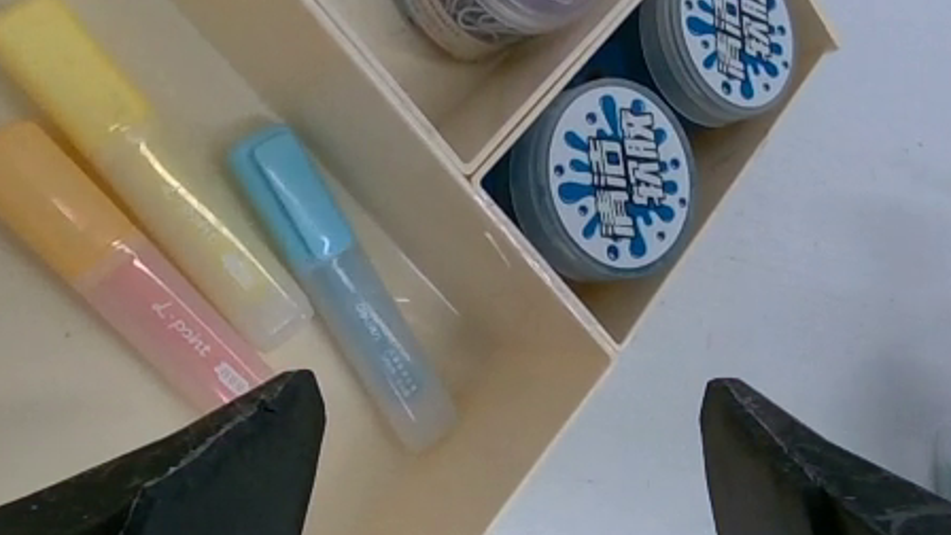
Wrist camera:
How close are the fingertips to the yellow stick located at 132,156, distance-wise? I need it in cm. Roughly is fine. Not visible? Then just say unknown. -> 15 cm
left or right to line up w/ the light blue stick located at 332,283? Not visible? Then just say unknown. -> Left
is there a pale-wood tray here -> Yes
